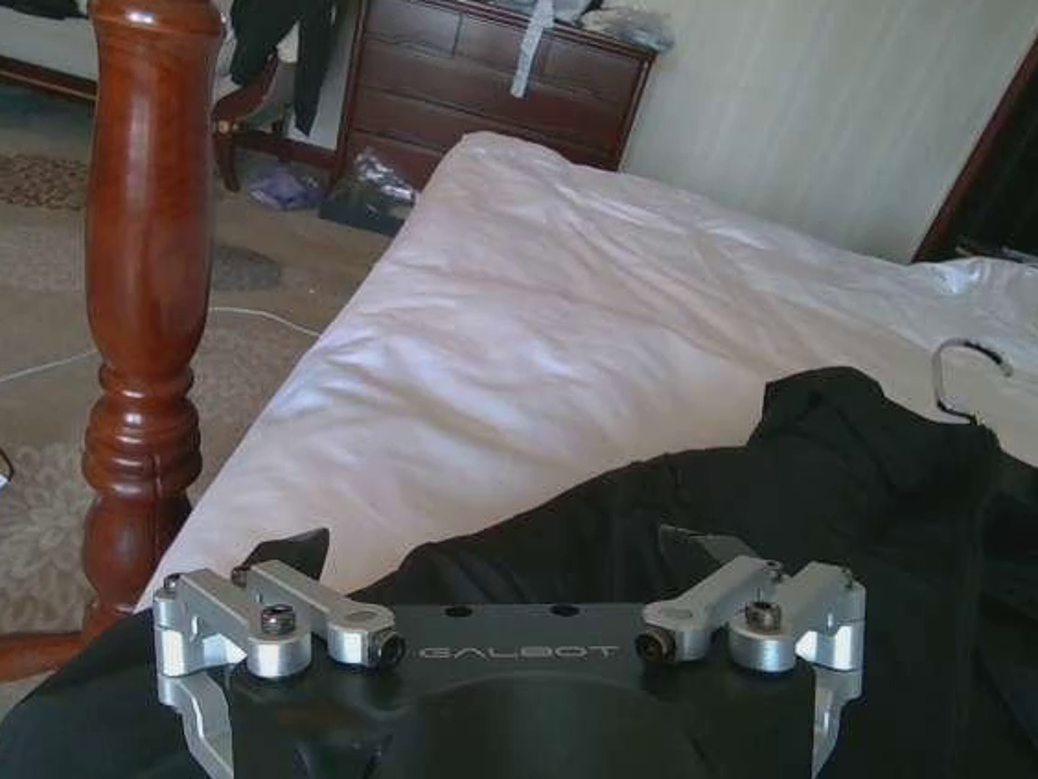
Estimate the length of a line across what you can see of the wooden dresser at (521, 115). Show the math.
True size ~ 115.8 cm
Opposite edges: (349, 70), (625, 143)
Size in the image = sqrt((625 - 349)**2 + (143 - 70)**2) = 285 px
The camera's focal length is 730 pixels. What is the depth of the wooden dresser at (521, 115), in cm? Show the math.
Distance from the camera = focal length * true size / size in the image = 730 * 115.8 / 285 = 296.6 cm
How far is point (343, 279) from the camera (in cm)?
236.9
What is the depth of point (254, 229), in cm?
257.4
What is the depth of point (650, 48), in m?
2.78
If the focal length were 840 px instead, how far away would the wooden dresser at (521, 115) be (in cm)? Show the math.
Distance from the camera = focal length * true size / size in the image = 840 * 115.8 / 285 = 341.3 cm
